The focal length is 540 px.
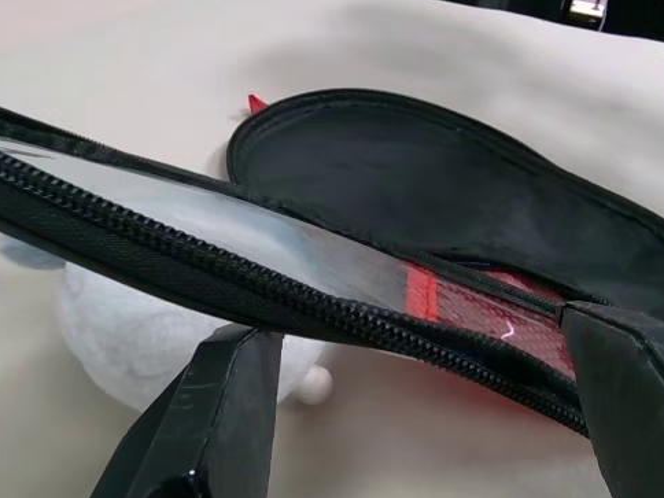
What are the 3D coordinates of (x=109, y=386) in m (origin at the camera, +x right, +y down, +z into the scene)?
(-0.055, 0.034, 0.137)

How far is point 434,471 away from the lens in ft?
0.52

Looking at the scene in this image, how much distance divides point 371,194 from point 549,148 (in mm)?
147

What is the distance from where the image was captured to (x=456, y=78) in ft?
1.38

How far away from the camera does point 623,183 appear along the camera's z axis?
12.59 inches

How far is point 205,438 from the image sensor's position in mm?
65

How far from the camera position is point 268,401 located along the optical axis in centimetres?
9.0

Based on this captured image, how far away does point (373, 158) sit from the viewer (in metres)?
0.30

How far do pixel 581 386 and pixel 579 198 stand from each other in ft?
0.71

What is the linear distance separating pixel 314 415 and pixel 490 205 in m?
0.16

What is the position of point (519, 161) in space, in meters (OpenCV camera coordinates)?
(0.109, -0.051, 0.307)

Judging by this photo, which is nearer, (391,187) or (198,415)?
(198,415)

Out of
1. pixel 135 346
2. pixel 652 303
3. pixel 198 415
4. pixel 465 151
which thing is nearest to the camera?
pixel 198 415

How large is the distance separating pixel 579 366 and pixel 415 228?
0.546ft

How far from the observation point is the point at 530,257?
0.809ft

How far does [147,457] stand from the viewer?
63 millimetres

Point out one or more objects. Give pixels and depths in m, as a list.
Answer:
- small greyish-white ball (155, 339): 0.133 m
